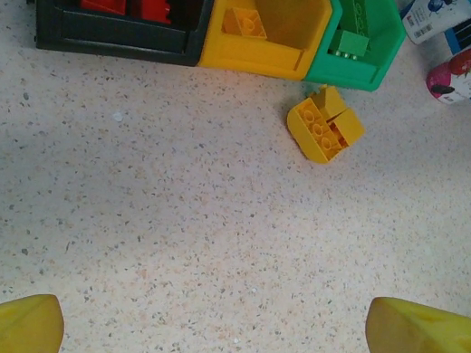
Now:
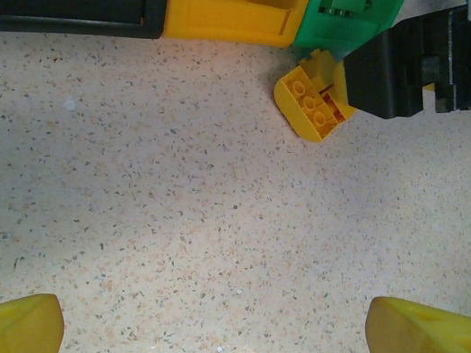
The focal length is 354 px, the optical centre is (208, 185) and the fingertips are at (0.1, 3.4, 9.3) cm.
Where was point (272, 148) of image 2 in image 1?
[284, 167]
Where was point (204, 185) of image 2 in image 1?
[226, 193]
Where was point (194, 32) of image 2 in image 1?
[224, 63]
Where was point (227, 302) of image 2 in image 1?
[244, 299]
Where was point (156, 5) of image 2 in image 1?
[196, 39]
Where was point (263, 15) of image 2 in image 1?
[281, 53]
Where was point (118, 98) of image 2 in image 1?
[157, 114]
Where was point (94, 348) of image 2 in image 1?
[129, 328]
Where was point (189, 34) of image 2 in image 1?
[220, 65]
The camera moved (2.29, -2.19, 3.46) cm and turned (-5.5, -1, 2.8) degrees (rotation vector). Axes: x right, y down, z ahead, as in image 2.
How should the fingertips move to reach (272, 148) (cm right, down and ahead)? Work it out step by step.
Same point in image 1: (284, 167)
Lens distortion: small
Corrected for the turn = (284, 167) rotated by (5.5, 1, -2.8) degrees = (289, 129)
Shift in y = 129 - 148 = -19 px
Pixels from centre = 129 - 185 = -56 px
Depth = (focal length * move down - pixels from centre * move ahead) / shift = (354 * (-2.19) - (-56) * 3.46) / (-19) = (-775.26 - (-193.76)) / (-19) = -581.5 / (-19) = 30.6 cm
Right of the camera = (x - centre x) * depth / focal length = (272 - 208) * 30.6 / 354 = 5.5 cm
Down from the camera = (y - centre y) * depth / focal length = (148 - 185) * 30.6 / 354 = -3.2 cm
From the fingertips = (right, down, depth) - fingertips = (5.5, -3.2, 30.6) - (0.1, 3.4, 9.3) = (5.4, -6.6, 21.3) cm
Between the fingers? no
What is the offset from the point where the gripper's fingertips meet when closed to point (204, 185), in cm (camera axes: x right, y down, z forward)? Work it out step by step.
Same point in image 1: (226, 193)
Lens distortion: small
Corrected for the turn = (226, 193) rotated by (5.5, 1, -2.8) degrees = (232, 158)
Shift in x = 232 - 204 = 28 px
Pixels from centre = 232 - 208 = 24 px
Depth = (focal length * move right - pixels from centre * move ahead) / shift = (354 * 2.29 - 24 * 3.46) / 28 = (810.66 - 83.04) / 28 = 727.62 / 28 = 26.0 cm
Right of the camera = (x - centre x) * depth / focal length = (204 - 208) * 26.0 / 354 = -0.3 cm
Down from the camera = (y - centre y) * depth / focal length = (185 - 185) * 26.0 / 354 = 0.0 cm
From the fingertips = (right, down, depth) - fingertips = (-0.3, 0.0, 26.0) - (0.1, 3.4, 9.3) = (-0.4, -3.4, 16.7) cm
Between the fingers? no
